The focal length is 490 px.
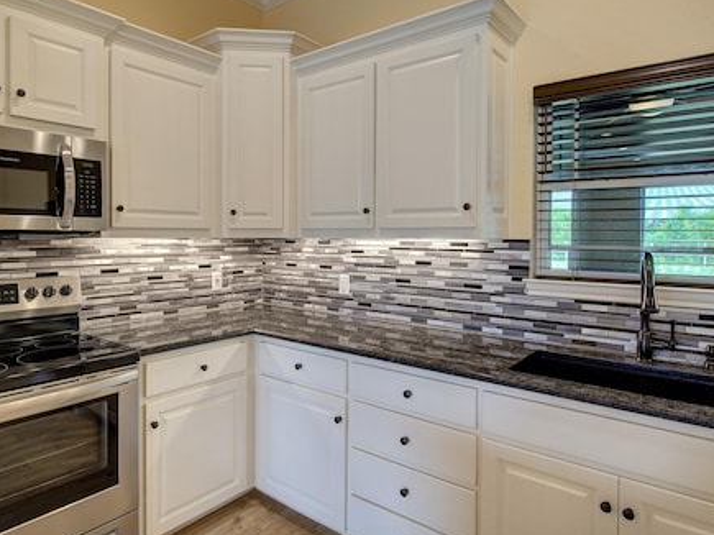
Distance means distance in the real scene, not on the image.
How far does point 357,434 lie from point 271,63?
6.05 feet

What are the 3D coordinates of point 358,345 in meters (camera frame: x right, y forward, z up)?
(0.00, 2.11, -0.32)

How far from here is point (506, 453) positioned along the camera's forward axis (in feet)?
5.69

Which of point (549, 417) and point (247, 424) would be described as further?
point (247, 424)

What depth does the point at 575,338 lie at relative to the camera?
6.95ft

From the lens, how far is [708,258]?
1.90 metres

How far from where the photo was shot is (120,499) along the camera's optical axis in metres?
1.91

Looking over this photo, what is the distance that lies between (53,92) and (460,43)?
1642 mm

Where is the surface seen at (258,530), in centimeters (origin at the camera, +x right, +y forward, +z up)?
(-45, 229, -118)

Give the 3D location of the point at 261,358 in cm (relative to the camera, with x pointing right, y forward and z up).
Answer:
(-47, 241, -44)

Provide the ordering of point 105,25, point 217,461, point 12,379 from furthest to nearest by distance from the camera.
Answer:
point 217,461 → point 105,25 → point 12,379

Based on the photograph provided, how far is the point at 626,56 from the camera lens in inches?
77.2

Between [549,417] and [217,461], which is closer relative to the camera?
[549,417]

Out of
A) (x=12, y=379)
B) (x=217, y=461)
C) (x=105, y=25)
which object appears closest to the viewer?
(x=12, y=379)

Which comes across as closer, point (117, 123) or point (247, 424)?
point (117, 123)

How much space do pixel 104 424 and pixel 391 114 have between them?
1725mm

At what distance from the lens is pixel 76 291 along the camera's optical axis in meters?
2.16

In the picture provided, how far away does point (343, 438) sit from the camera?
215 centimetres

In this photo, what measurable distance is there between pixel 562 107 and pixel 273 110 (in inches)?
54.0

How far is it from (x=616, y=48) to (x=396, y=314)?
1.51 m

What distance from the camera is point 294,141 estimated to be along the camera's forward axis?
2.54m

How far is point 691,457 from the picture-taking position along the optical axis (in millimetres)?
1438

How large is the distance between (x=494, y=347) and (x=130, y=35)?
2084mm
